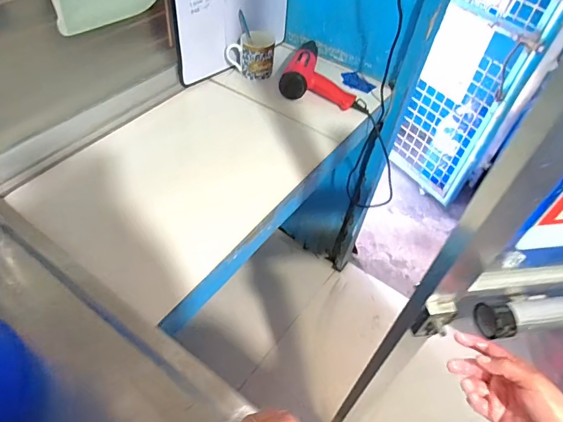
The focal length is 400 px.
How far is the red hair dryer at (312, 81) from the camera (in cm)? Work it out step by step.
Edges: (308, 41), (368, 114)
Physical size ≈ 24.3 cm
Size in the image = √((368 − 308)² + (114 − 41)²) = 94 px
Depth = focal length × physical size / size in the image = 400 × 24.3 / 94 = 103.4 cm
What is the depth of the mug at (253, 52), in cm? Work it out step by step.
Edges: (224, 54), (274, 54)
Physical size ≈ 13.2 cm
Size in the image = 274 − 224 = 50 px
Depth = focal length × physical size / size in the image = 400 × 13.2 / 50 = 105.6 cm
